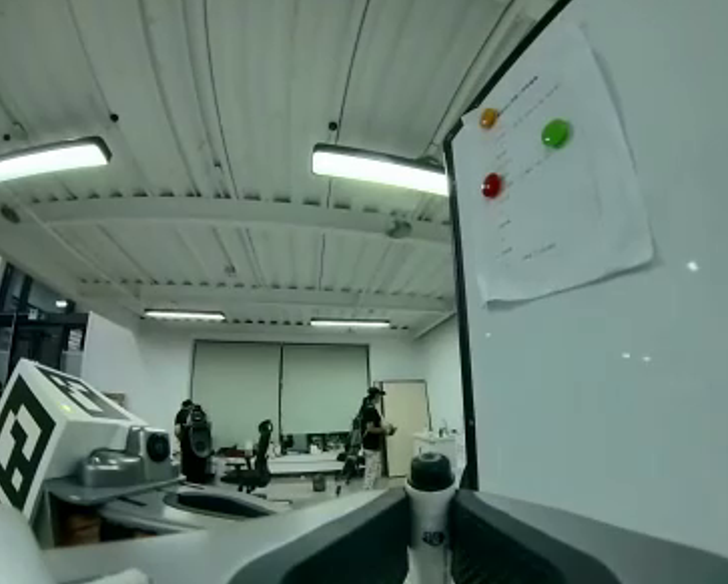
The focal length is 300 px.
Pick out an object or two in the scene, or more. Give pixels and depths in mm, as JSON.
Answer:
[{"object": "black cap", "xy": [432, 470], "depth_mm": 91}]

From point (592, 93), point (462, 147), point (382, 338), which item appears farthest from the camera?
point (382, 338)

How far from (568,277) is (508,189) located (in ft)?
0.475

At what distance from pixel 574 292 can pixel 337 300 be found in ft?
13.148

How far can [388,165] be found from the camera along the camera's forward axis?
5.489ft

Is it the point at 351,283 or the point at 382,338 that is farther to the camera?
the point at 382,338

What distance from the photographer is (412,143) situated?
1.898 m

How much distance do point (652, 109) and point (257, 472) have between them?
4.267 meters

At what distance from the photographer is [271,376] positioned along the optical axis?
4.624 meters

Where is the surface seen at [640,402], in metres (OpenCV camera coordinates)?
(0.184, 0.070, 0.140)

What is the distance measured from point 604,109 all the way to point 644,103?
0.132 feet

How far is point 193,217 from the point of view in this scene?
235.2 centimetres

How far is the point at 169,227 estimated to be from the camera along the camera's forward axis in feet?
9.178

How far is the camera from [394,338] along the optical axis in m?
4.849

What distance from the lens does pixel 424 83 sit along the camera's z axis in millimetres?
1494

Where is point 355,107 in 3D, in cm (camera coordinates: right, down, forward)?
(-8.3, -105.8, 168.6)

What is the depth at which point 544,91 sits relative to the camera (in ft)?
0.891

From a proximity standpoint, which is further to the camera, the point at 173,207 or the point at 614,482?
the point at 173,207
